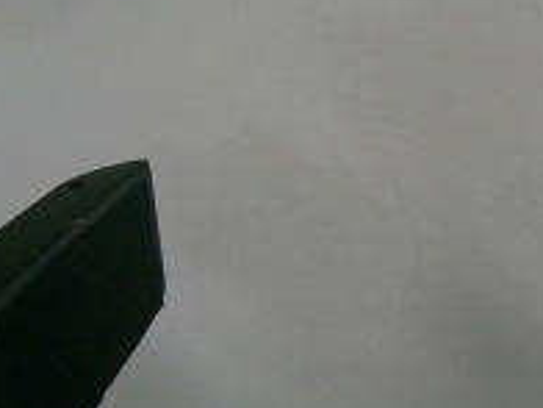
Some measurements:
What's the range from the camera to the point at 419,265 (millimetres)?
It's about 152 mm away.
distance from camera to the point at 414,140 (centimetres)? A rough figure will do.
The point at 414,140 sits about 16 cm away.
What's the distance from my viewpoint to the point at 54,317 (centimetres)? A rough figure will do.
It's about 7 cm away.
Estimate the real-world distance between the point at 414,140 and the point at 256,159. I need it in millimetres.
Best guess: 45 mm.
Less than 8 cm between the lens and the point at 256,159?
nope
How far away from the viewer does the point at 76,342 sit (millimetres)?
Somewhere near 77 mm.
